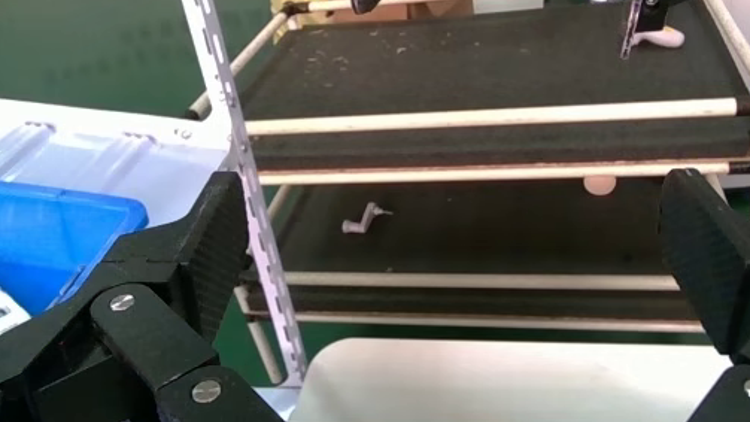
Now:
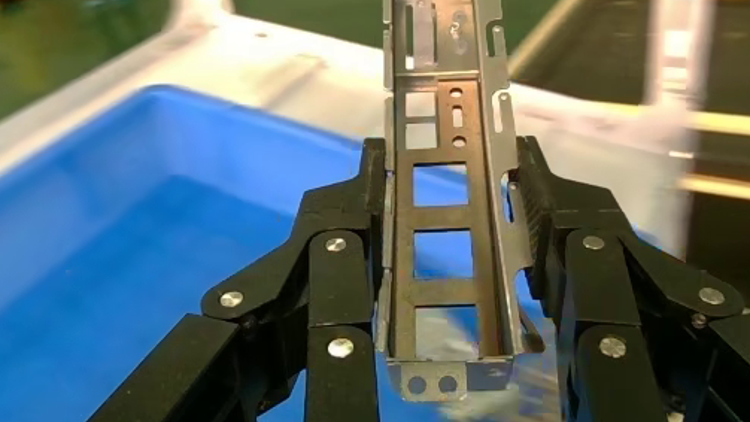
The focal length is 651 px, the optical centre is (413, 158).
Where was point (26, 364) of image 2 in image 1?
out of view
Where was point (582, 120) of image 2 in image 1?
[170, 132]
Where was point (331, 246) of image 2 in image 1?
on the gripper
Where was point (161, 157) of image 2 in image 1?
out of view
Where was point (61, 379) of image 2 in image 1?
out of view
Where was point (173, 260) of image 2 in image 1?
out of view
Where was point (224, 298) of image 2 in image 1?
on the gripper
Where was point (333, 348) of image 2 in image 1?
on the gripper
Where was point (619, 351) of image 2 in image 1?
on the gripper
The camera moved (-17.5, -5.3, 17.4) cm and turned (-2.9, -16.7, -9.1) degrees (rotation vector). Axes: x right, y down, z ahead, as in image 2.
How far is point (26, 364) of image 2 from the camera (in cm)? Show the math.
In image 1: out of view, so can't triangulate
Depth ~ 34.2 cm
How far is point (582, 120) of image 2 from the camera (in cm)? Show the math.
In image 1: (170, 132)
Lens distortion: small
With the camera's turn undone = (170, 132) rotated by (2.9, 16.7, 9.1) degrees = (378, 80)
Shift in x = 378 - 582 = -204 px
Pixels from centre = 378 - 413 = -35 px
Depth = (focal length * move right - pixels from centre * move ahead) / shift = (651 * (-17.5) - (-35) * 17.4) / (-204) = (-11392.5 - (-609)) / (-204) = -10783.5 / (-204) = 52.9 cm
